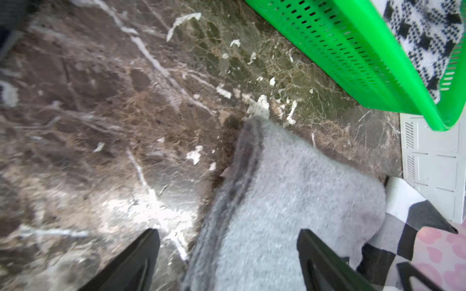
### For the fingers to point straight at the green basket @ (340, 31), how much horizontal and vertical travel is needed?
right: 3.9 inches, up: 4.2 inches

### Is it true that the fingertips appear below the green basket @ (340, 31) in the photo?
yes

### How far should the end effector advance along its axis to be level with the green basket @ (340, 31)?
approx. 4.3 inches

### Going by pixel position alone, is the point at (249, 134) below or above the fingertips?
above

